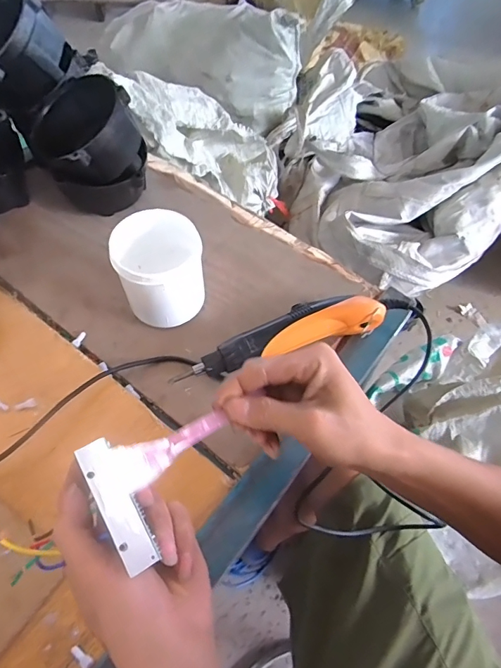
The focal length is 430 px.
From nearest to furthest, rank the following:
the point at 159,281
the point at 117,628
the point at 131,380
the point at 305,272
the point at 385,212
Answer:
the point at 117,628 → the point at 159,281 → the point at 131,380 → the point at 305,272 → the point at 385,212

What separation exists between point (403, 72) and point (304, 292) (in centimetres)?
187.3

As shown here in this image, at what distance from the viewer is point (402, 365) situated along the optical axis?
2.475 ft

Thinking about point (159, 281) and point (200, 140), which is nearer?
point (159, 281)

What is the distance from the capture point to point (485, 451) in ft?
2.578

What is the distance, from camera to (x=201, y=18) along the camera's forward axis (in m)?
1.438

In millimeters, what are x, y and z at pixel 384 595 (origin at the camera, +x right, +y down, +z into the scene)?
(154, 300, 491)

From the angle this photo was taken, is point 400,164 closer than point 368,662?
No

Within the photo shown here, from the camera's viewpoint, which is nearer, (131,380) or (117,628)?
(117,628)

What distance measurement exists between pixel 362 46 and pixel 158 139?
7.250ft

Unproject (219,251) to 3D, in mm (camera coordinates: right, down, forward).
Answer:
(-42, -112, 580)

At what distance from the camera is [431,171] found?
1.370 m

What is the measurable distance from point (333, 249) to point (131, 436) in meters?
0.997

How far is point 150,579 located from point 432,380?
0.648 metres

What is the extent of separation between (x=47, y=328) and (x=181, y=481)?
0.241 m

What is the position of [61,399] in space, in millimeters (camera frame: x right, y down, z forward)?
(-204, 70, 463)

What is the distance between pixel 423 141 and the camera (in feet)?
5.293

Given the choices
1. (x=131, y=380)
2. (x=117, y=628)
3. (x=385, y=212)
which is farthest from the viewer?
(x=385, y=212)

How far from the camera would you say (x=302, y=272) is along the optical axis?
1.856 feet

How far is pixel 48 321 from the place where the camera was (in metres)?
0.523

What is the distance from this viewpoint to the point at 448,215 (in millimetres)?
1271

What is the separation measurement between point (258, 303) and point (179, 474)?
0.736 feet

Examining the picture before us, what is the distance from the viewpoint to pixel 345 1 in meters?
1.540
